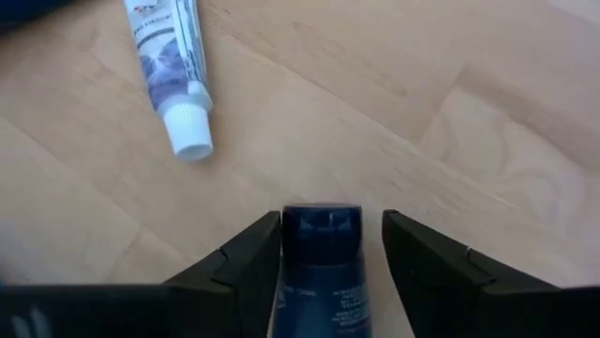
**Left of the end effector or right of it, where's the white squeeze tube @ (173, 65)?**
left

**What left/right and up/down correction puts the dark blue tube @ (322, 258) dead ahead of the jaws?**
left 0.1 in, down 0.2 in

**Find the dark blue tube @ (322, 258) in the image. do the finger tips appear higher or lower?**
higher

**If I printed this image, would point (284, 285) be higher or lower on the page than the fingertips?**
lower

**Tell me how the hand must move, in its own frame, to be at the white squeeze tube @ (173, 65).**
left 2.5 in, up 2.1 in, forward 1.4 in

